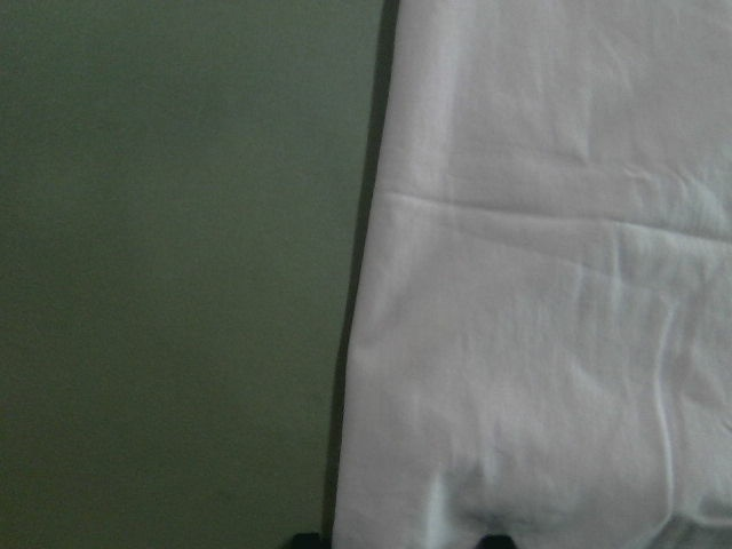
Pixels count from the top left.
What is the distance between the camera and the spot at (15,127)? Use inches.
6.0 in
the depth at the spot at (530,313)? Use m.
0.163 m
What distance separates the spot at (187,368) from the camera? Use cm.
15.0 cm
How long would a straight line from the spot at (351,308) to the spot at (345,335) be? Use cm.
0.8 cm
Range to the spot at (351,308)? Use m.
0.159 m
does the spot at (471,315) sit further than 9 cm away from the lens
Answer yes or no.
yes
